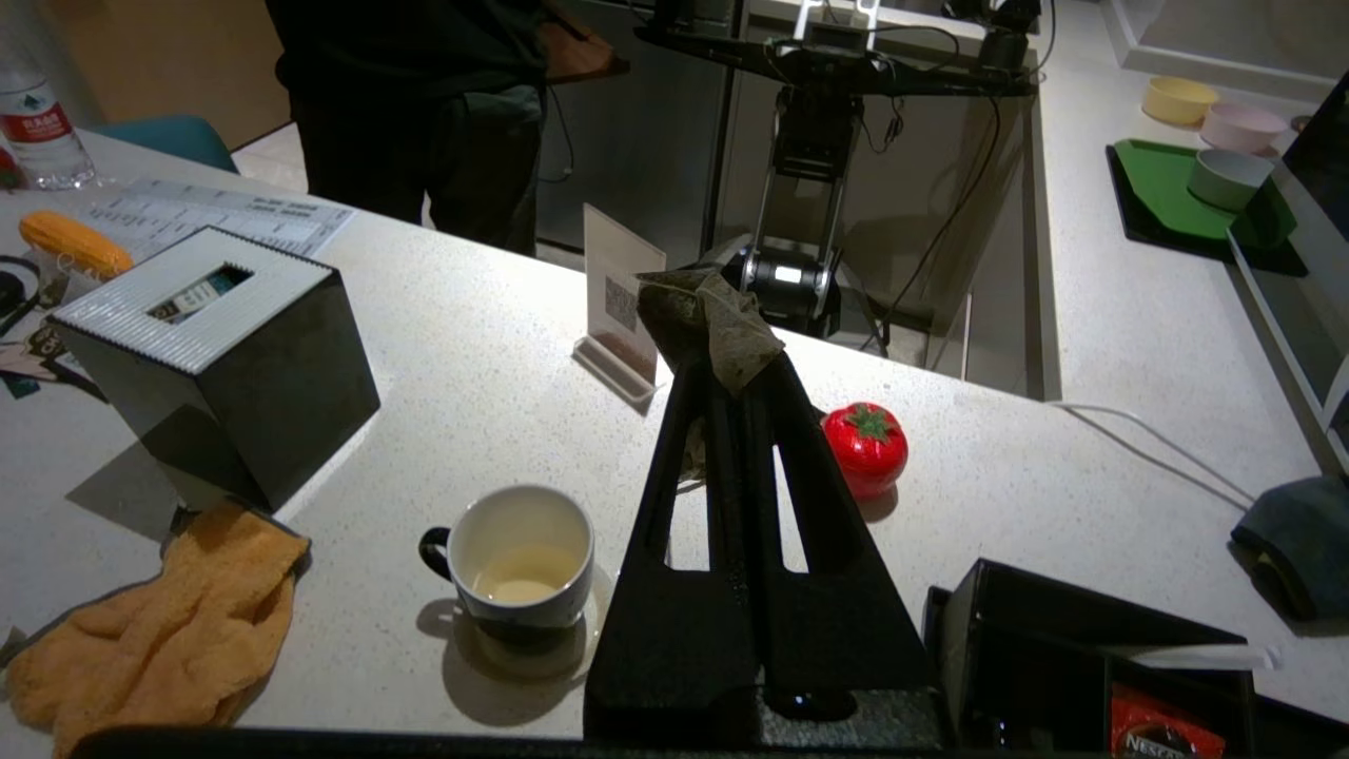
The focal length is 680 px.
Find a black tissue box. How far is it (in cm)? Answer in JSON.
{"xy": [213, 341], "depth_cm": 45.5}
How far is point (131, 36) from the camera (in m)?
1.93
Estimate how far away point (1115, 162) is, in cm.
100.6
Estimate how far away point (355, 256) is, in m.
0.77
